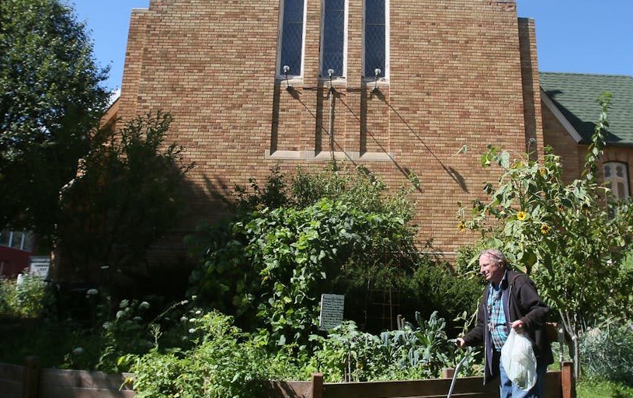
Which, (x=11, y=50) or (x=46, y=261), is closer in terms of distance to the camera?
(x=11, y=50)

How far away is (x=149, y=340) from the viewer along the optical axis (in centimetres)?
855

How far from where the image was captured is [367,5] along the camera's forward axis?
1529 cm

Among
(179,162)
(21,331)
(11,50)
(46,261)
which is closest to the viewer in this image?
(21,331)

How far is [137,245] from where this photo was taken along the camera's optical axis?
11330mm

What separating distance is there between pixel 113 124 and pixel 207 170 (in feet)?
8.45

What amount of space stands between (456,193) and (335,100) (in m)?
3.48

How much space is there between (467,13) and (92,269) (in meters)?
10.2

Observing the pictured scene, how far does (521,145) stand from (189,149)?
24.7ft

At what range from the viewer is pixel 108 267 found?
36.7 feet

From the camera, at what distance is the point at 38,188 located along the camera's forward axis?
1078cm

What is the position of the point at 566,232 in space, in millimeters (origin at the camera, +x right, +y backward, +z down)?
(3031, -7557, 395)

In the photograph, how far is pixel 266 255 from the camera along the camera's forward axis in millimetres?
8865

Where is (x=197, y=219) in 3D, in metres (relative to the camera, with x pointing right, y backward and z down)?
(-2.58, -13.85, 0.43)

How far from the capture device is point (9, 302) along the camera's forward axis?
13.8m

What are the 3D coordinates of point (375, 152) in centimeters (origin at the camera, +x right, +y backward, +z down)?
(136, -1435, -107)

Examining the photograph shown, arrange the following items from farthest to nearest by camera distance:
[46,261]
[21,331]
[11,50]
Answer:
[46,261]
[11,50]
[21,331]

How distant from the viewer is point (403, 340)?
7742 millimetres

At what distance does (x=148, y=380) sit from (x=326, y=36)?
10781 mm

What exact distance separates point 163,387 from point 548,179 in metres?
5.03

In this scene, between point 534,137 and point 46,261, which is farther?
point 46,261

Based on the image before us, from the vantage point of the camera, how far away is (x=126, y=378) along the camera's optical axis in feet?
21.6
